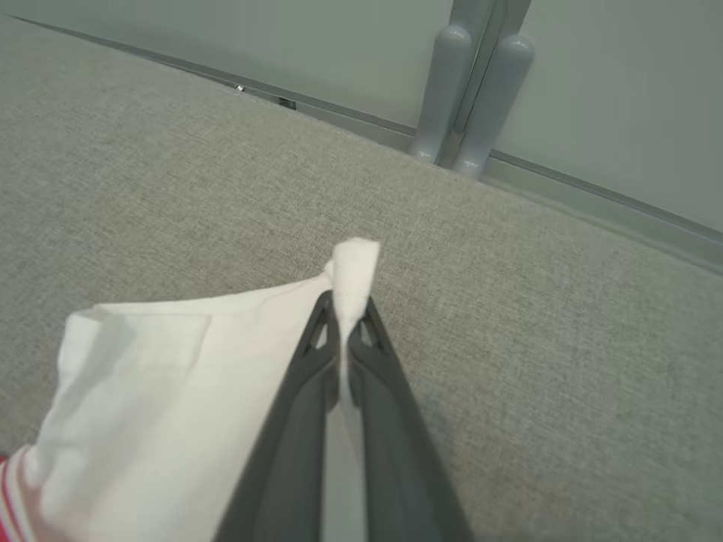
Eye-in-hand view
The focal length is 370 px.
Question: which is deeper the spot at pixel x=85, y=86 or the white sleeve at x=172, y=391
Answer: the spot at pixel x=85, y=86

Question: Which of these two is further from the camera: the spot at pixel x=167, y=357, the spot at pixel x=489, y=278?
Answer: the spot at pixel x=489, y=278

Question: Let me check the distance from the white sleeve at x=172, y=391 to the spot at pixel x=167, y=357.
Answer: 1.6 cm

